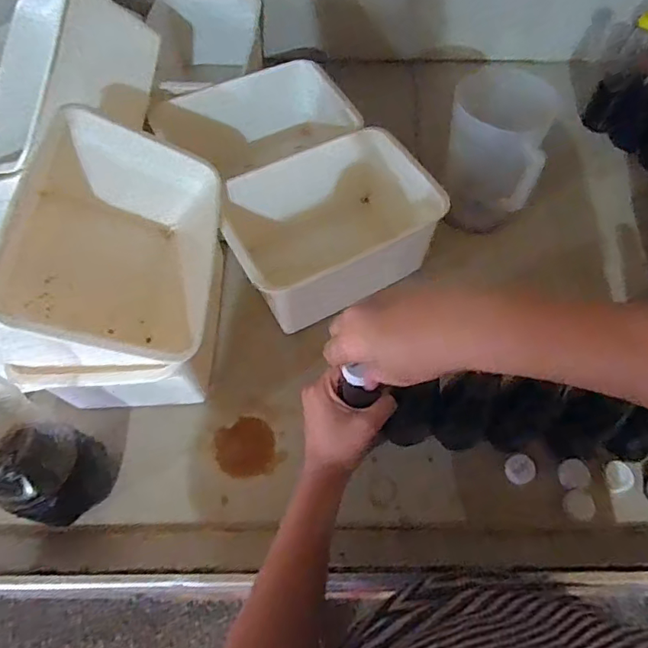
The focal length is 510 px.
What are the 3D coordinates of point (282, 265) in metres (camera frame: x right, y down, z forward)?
(-0.062, -0.089, 0.758)

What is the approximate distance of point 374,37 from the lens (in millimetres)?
912

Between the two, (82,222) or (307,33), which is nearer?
(82,222)

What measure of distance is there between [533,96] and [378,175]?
0.763 ft

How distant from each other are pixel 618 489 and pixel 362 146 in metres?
0.538

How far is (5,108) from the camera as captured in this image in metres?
0.734

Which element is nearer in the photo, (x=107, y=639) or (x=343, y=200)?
(x=343, y=200)

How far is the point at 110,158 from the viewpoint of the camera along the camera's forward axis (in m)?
0.586

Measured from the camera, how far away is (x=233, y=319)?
2.325ft

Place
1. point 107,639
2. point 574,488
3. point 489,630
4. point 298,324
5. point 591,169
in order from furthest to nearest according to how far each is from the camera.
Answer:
point 107,639 > point 591,169 > point 298,324 > point 574,488 > point 489,630

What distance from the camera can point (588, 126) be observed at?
2.860 feet

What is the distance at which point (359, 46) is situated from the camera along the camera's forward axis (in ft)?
3.043

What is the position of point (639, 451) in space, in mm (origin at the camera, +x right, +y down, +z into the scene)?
(382, 152, 612)

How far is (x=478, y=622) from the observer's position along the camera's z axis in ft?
1.147

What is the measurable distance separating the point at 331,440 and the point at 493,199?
416 mm

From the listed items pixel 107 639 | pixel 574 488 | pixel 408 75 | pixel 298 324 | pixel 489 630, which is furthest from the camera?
pixel 107 639

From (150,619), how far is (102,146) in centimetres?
110.7

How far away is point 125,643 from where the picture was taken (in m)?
1.230

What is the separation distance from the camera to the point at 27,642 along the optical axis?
4.083ft

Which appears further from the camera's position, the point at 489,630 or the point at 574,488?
the point at 574,488

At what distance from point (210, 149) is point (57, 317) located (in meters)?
0.382

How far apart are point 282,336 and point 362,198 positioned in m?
0.239

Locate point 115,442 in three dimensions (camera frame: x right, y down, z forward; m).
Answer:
(-0.248, 0.138, 0.637)
